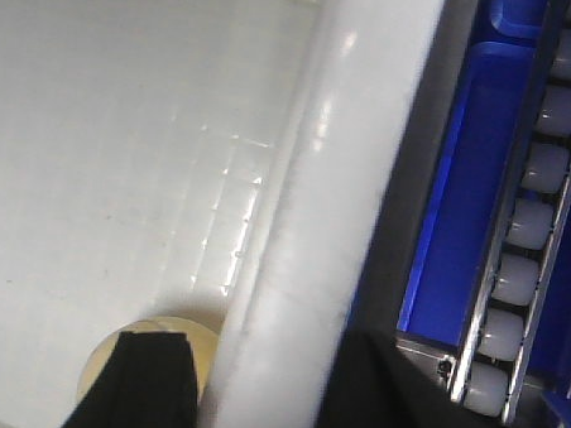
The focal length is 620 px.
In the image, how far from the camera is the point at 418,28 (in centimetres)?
9.5

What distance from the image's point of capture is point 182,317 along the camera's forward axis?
1.089 ft

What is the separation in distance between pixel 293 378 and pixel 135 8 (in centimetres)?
28.7

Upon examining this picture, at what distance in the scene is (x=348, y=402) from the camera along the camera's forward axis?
0.096 meters

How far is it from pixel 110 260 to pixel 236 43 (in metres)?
0.136

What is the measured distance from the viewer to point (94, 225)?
13.42 inches

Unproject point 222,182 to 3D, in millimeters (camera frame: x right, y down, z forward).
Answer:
(-33, -17, 332)

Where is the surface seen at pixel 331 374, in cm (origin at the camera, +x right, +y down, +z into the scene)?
(0.7, 2.5, 9.9)

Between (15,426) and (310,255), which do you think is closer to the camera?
(310,255)

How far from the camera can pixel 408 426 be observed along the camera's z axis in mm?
87

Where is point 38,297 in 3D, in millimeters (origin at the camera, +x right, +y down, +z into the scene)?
(-138, 47, 345)

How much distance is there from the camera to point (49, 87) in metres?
0.345

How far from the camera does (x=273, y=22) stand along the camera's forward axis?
32.4cm

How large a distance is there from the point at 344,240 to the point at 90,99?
28.0 centimetres

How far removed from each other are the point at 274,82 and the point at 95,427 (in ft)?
0.858

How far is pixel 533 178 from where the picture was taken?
38.1 cm

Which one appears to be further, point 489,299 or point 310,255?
point 489,299

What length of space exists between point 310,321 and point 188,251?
24.5 cm

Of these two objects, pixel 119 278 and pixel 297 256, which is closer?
pixel 297 256

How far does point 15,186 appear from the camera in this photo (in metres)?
0.349

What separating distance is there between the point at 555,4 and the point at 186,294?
287mm
